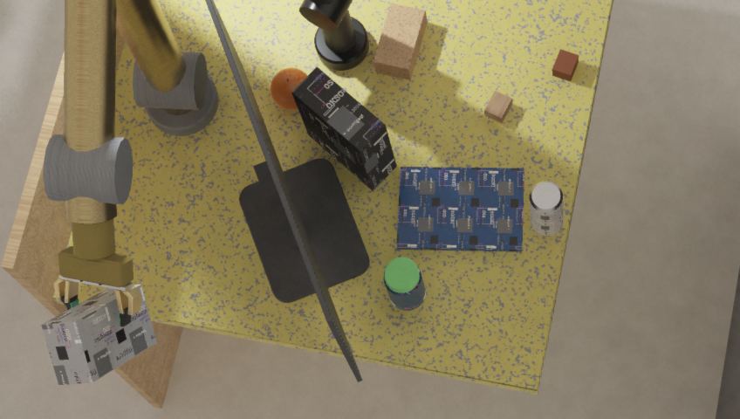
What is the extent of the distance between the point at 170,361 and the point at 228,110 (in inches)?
34.94

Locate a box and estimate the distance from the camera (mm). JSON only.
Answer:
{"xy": [96, 338], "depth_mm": 2484}

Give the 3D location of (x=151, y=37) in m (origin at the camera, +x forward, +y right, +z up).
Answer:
(2.658, -0.339, 0.267)

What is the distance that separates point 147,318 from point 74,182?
27.8 centimetres

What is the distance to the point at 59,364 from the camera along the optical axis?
2486 millimetres

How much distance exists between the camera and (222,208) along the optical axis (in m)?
2.902

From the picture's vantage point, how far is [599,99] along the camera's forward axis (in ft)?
12.421

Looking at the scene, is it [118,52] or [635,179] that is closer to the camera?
[118,52]

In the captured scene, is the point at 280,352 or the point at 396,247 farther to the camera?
the point at 280,352

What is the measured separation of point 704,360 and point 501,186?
942mm

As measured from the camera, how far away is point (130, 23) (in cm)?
260.3

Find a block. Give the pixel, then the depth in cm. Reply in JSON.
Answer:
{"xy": [498, 106], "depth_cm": 288.1}

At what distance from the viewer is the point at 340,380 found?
3.647 m

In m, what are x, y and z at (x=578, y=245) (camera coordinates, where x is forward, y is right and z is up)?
(3.685, 0.447, -0.078)

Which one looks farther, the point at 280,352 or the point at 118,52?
the point at 280,352

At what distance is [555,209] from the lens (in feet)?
8.859

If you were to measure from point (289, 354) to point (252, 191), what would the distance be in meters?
0.854

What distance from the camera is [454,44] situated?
2.951 m

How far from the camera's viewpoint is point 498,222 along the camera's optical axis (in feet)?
9.276
